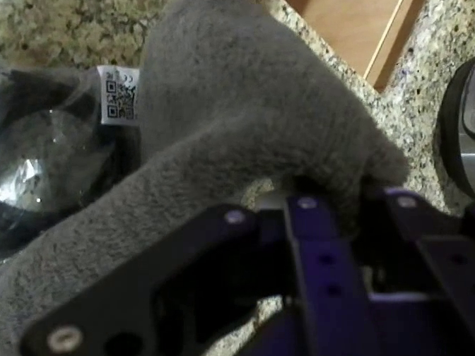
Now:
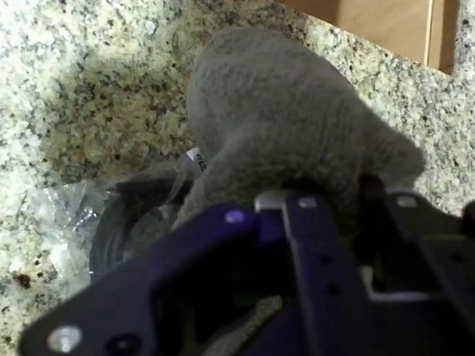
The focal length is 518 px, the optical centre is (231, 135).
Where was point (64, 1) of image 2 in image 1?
out of view
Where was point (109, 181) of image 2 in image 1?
[8, 66]
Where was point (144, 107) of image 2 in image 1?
[70, 8]
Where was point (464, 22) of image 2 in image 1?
[409, 50]
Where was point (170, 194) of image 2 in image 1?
[66, 101]
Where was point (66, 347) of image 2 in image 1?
on the gripper
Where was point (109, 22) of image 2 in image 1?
out of view
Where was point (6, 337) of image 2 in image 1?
out of view
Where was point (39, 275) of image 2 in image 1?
out of view
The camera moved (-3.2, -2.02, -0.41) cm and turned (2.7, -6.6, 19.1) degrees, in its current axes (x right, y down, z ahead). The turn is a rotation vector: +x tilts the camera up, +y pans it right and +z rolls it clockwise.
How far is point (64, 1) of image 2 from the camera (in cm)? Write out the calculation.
Match in image 1: out of view, so can't triangulate
Estimated depth: about 44.8 cm
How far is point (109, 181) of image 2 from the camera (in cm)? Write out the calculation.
Match in image 1: (8, 66)
Lens distortion: small
Corrected for the turn = (8, 66) rotated by (-2.7, 6.6, -19.1) degrees = (69, 156)
Disparity in x = 69 - 109 = -40 px
Pixels from centre = 69 - 231 = -162 px
Depth = (focal length * move right - pixels from centre * move ahead) / disparity = (518 * (-3.2) - (-162) * (-0.41)) / (-40) = (-1657.6 - 66.42) / (-40) = -1724.02 / (-40) = 43.1 cm
